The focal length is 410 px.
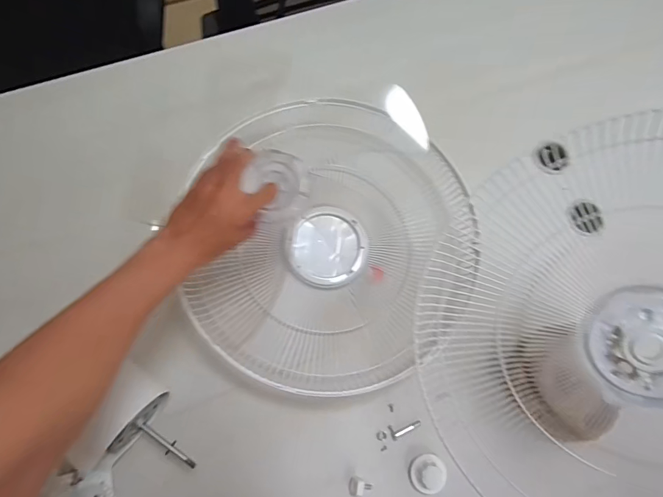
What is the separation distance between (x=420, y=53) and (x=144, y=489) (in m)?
0.815

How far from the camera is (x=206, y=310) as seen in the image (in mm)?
605

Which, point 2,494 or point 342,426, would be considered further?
point 342,426

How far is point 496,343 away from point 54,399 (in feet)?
1.415

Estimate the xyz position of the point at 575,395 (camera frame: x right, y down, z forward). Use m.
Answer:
(0.347, 0.209, 0.585)

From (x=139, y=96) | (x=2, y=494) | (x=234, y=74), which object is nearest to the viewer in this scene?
(x=2, y=494)

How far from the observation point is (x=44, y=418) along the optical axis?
0.903ft

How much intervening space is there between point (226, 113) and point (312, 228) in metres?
0.228

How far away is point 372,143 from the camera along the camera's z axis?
0.677 meters

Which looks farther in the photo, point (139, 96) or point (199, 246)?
point (139, 96)

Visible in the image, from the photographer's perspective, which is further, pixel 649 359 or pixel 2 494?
pixel 649 359

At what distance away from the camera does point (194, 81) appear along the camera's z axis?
62.4 cm

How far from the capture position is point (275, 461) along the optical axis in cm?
58.8

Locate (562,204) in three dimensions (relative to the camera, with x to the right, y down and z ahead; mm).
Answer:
(393, -74, 701)

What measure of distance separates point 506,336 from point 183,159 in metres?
0.516

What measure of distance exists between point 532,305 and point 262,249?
38.8 cm

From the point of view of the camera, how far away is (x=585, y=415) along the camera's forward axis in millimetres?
599

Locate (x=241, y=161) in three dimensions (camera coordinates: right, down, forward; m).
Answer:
(-0.102, -0.099, 0.466)

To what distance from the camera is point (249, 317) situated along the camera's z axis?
0.621 metres

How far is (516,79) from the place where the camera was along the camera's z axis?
0.722m

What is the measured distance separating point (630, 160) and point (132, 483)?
0.827m

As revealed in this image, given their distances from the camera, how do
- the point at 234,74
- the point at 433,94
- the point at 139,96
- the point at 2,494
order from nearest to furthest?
the point at 2,494 < the point at 139,96 < the point at 234,74 < the point at 433,94

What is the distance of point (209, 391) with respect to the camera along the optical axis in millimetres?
599
